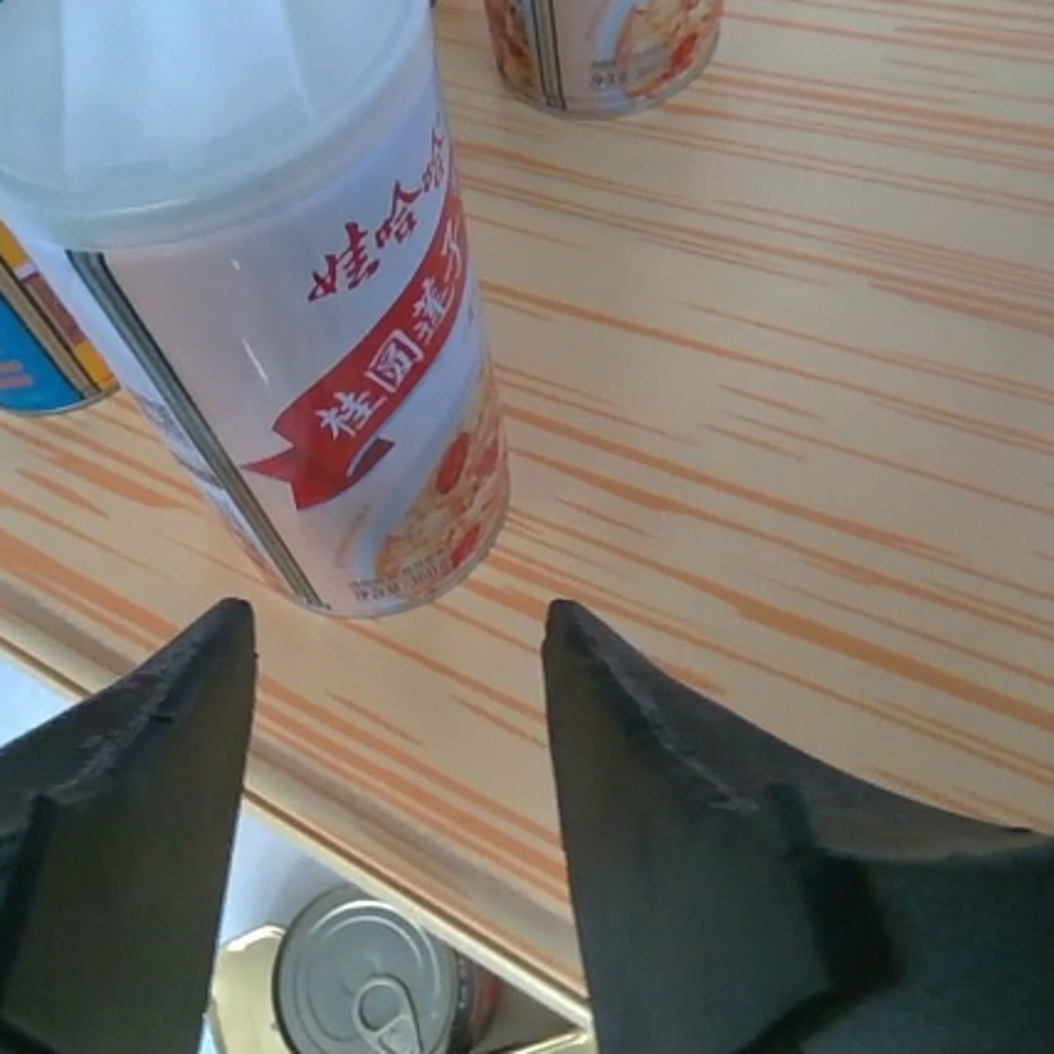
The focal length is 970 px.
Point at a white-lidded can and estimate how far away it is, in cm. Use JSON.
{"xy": [193, 114], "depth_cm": 11.6}
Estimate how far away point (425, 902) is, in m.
0.179
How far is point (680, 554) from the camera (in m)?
0.202
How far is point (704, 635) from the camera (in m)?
0.192
